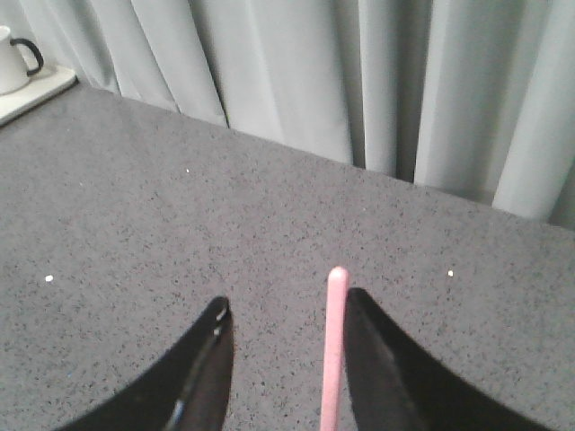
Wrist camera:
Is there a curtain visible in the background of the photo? Yes, there is.
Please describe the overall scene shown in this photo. A speckled dark grey surface fills most of the view, with a slender pink stick near the dark gripper fingers at the bottom. Pale grey curtain-like folds hang along the back, and part of a white mug with a dark handle stands on a white base at the upper left.
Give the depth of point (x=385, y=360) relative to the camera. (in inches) 3.1
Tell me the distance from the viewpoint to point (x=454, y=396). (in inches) 2.6
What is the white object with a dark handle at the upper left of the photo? It appears to be a mug.
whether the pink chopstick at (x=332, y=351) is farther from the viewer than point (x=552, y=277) No
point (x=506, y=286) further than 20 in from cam No
